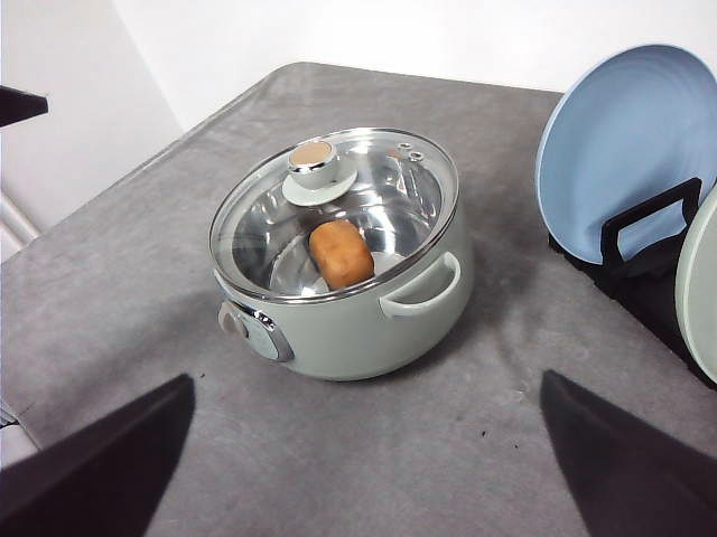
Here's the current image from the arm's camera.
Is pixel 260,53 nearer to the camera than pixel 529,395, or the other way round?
pixel 529,395
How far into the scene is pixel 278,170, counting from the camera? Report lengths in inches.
21.2 inches
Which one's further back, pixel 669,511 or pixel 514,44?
pixel 514,44
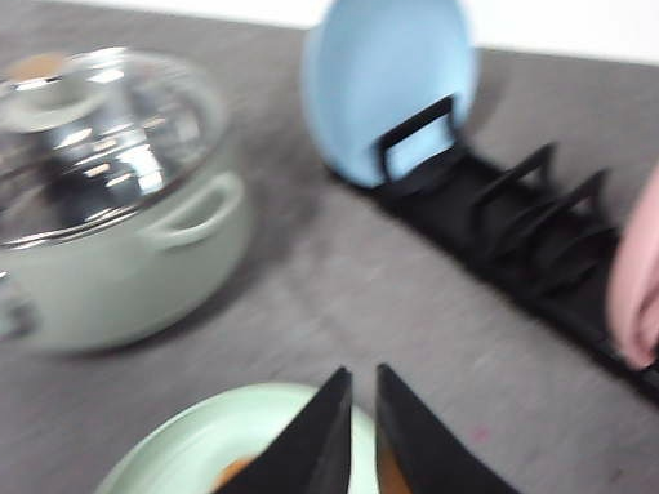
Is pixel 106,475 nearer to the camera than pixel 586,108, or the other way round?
pixel 106,475
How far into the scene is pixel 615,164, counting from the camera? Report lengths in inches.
23.0 inches
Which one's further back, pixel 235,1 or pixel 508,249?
pixel 235,1
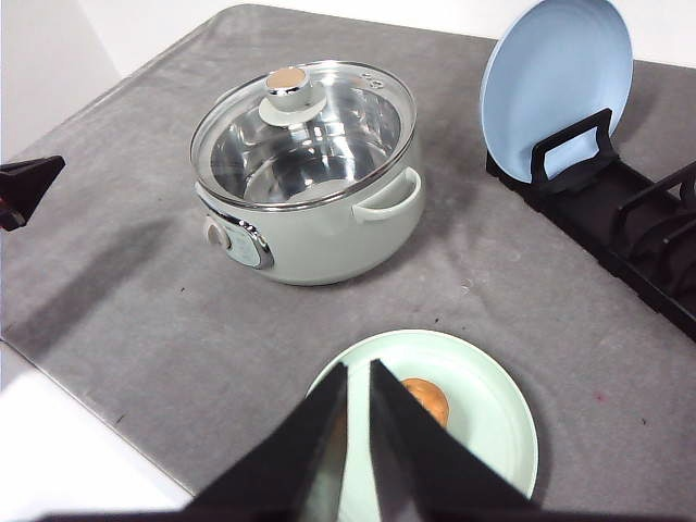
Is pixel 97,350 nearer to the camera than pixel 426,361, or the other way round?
pixel 426,361
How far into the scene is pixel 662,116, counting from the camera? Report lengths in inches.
25.0 inches
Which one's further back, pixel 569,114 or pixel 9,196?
pixel 569,114
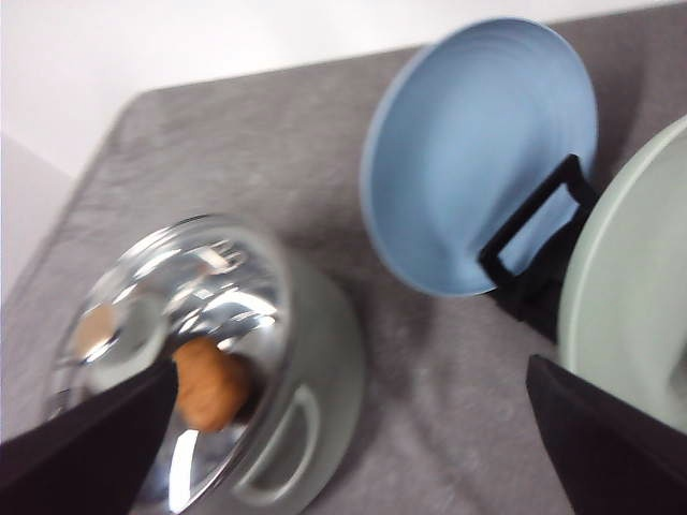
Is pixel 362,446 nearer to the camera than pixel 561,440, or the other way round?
pixel 561,440
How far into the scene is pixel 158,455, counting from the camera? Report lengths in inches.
4.2 inches
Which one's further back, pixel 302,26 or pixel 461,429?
pixel 302,26
